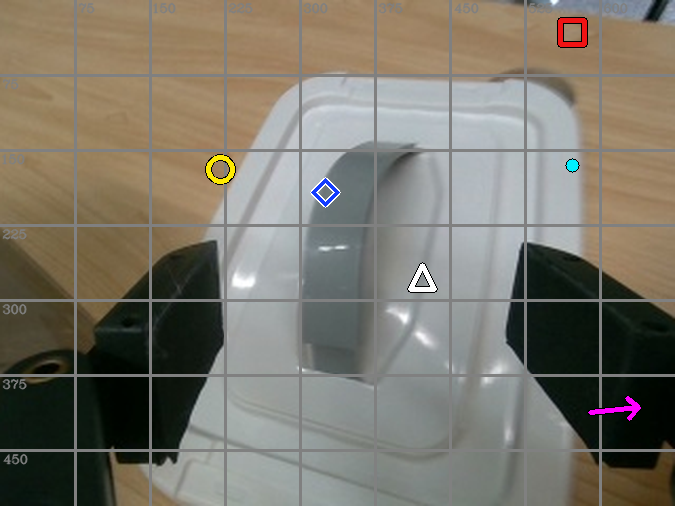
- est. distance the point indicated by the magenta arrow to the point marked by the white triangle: 5 inches.
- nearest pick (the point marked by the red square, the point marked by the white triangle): The point marked by the white triangle.
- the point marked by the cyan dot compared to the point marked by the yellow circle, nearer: The point marked by the cyan dot.
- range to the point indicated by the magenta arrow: 3 inches.
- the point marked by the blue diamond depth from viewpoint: 7 inches.
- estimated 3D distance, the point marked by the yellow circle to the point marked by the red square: 9 inches.
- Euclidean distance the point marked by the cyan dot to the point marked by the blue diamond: 5 inches.
